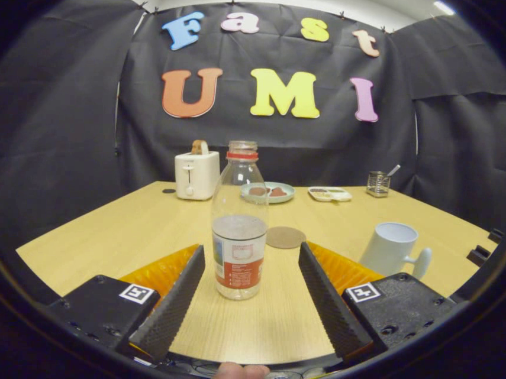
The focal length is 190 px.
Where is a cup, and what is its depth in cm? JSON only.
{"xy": [385, 256], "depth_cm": 20.0}
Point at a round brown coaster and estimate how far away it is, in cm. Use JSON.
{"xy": [285, 237], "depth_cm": 40.0}
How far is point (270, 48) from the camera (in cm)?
85.5
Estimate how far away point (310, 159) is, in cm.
89.1
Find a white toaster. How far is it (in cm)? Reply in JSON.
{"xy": [196, 167], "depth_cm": 59.1}
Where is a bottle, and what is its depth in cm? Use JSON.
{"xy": [241, 193], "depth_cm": 18.7}
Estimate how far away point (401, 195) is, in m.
0.657
